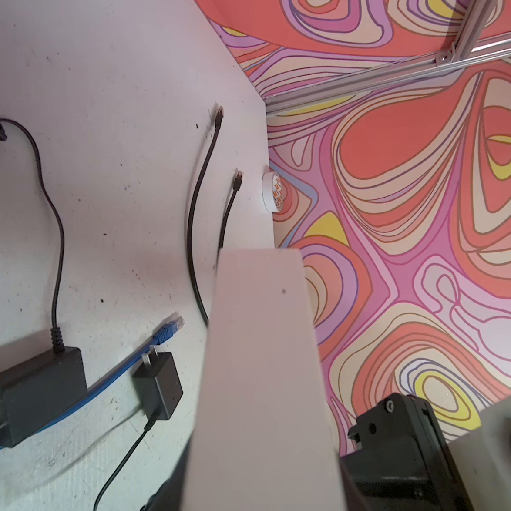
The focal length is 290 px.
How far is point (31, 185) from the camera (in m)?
0.206
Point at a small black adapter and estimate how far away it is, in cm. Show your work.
Pixel: (26, 395)
Endpoints: (19, 364), (47, 424)
Size in pixels = sqrt((47 - 19)^2 + (424 - 364)^2) = 66 px
Real size ≈ 3.9 cm
Distance from the camera = focal length * real size / size in pixels = 290 * 3.9 / 66 = 17.1 cm
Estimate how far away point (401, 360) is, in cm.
68.2
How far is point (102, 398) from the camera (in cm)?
24.9
